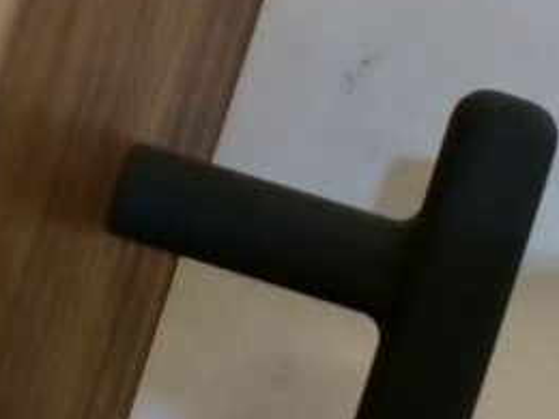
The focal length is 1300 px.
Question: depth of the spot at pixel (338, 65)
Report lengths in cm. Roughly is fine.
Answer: I'd say 25 cm.

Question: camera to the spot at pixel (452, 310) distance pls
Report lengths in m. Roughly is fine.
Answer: 0.16 m or so.

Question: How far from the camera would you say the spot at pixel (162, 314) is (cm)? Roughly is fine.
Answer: Depth: 25 cm.

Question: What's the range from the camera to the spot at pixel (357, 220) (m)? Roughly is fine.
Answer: It's 0.17 m away.

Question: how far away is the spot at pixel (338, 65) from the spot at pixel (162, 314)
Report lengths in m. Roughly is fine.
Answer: Just about 0.06 m.

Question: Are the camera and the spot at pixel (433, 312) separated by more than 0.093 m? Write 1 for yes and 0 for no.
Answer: 1

